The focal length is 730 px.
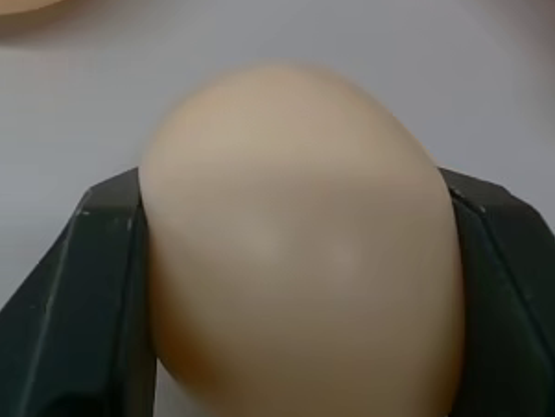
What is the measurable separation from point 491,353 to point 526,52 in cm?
7.4

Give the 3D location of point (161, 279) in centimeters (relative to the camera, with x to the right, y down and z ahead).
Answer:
(-1.2, 0.8, 7.8)

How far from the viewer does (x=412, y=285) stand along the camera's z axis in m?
0.075

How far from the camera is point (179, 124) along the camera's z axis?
0.273 feet

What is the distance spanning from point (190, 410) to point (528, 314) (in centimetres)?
4.2

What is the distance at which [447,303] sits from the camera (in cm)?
7.8

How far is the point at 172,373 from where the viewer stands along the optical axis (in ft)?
0.272

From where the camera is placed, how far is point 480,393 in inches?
3.01

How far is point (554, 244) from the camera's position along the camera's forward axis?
7.7 cm

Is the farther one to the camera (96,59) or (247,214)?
(96,59)

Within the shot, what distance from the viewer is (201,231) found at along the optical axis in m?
0.075

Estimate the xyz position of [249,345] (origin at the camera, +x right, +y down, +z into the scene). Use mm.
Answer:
(-3, 14, 74)

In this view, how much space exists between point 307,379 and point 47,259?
0.029 metres

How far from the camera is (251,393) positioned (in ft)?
0.249

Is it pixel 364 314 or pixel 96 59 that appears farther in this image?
pixel 96 59

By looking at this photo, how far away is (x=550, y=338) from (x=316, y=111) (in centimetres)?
3.2

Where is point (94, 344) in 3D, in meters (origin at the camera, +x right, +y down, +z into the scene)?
(-0.016, 0.012, 0.063)

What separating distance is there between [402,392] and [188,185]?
3.0 cm

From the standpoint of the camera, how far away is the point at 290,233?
0.238ft

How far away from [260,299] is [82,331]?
1.8cm

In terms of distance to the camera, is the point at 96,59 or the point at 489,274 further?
the point at 96,59
